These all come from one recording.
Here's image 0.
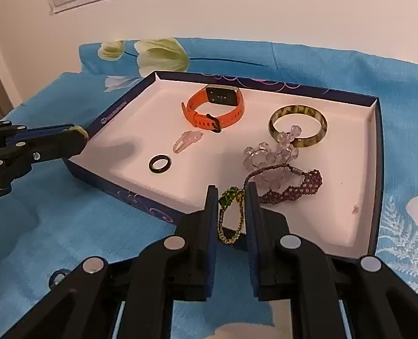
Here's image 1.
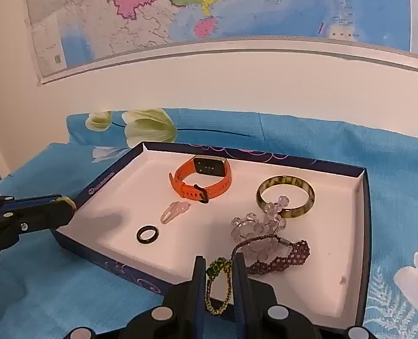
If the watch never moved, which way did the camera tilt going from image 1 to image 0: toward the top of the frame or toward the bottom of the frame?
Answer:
toward the bottom of the frame
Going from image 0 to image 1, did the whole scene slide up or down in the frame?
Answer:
down
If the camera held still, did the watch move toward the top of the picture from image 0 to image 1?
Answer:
no
